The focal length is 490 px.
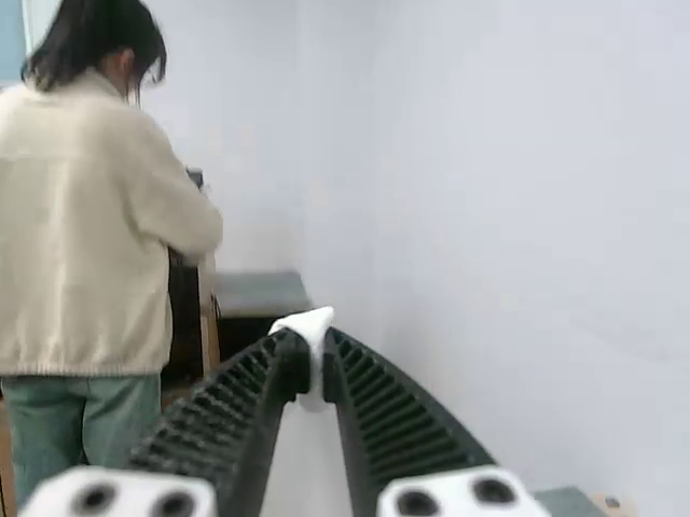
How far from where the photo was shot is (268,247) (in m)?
2.070

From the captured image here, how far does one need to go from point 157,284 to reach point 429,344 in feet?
2.188

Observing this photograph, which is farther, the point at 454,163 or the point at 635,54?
the point at 454,163

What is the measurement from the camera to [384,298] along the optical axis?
1.456 meters

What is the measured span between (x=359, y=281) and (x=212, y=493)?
1545 millimetres

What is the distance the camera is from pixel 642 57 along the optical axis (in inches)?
25.86

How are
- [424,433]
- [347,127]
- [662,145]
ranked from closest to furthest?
[424,433] → [662,145] → [347,127]

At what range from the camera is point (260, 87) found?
1996 millimetres

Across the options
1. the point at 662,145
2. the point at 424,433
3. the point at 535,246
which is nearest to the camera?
the point at 424,433

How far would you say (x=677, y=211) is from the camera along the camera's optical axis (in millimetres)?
628

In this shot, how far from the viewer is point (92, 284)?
1.013 m

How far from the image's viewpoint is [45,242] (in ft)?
3.267

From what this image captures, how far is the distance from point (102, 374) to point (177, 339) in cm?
25.2

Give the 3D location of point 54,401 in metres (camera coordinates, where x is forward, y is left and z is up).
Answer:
(1.047, 0.606, -0.316)

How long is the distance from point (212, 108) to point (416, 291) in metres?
1.225

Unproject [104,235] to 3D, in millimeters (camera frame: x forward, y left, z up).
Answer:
(1023, 489, 37)

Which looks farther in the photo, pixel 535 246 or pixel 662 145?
pixel 535 246

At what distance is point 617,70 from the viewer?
0.695m

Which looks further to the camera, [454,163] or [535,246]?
[454,163]

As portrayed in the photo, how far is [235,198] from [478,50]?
4.240 feet

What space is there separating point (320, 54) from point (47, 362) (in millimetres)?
1335

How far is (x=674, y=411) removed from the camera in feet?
2.110

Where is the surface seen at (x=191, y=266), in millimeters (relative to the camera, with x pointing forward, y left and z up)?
(1256, 378, -35)
